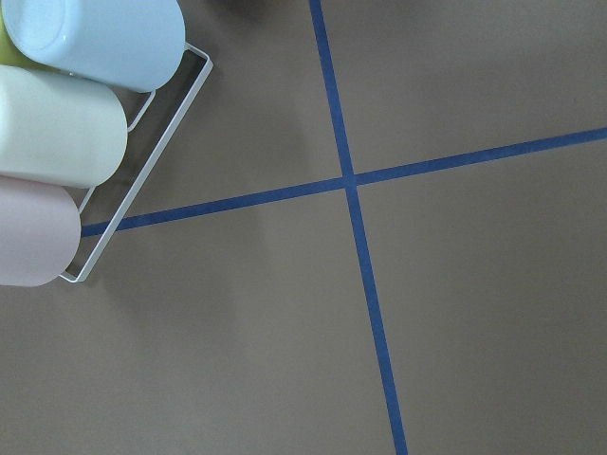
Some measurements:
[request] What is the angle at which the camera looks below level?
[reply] roughly 87°
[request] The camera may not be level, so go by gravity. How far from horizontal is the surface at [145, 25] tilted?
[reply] roughly 65°
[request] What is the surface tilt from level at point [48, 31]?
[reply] roughly 20°
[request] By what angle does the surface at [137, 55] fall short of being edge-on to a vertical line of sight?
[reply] roughly 15°
